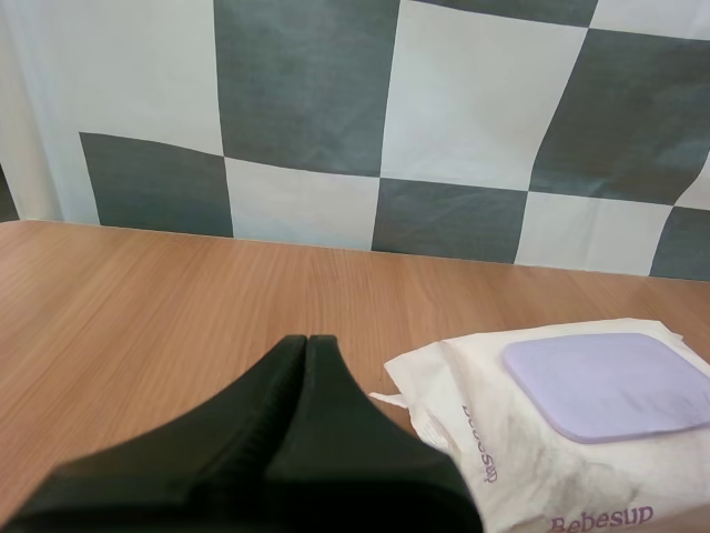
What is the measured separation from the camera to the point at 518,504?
17.6 centimetres

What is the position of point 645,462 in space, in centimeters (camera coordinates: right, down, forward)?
(12.1, 8.5, 18.3)

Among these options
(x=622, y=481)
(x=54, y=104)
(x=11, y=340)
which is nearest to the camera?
(x=622, y=481)

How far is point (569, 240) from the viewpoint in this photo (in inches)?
18.21

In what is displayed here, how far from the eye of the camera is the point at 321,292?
39.4 cm

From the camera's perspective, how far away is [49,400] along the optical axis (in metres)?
0.27

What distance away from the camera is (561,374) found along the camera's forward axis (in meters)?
0.21

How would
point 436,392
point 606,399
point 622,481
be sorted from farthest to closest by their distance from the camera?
point 436,392
point 606,399
point 622,481

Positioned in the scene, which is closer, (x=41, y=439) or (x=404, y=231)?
(x=41, y=439)

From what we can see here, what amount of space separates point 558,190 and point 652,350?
0.24 meters

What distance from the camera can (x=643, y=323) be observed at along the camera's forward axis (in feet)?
0.91

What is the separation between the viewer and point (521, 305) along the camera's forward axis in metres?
0.40

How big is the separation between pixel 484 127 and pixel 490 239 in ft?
0.39

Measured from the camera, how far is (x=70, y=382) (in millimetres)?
279

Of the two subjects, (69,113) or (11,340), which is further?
(69,113)

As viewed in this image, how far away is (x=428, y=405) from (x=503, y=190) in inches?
11.06

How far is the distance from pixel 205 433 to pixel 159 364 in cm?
26.4

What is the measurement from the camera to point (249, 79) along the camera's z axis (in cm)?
38.6

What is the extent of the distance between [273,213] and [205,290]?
0.371 feet

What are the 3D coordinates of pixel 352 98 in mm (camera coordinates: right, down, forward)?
(-10, -154, 397)

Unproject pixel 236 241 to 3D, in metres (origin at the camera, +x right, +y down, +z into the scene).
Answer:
(-0.134, -0.025, 0.460)

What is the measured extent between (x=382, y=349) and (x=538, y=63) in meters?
0.28

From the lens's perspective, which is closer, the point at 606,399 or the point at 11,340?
the point at 606,399
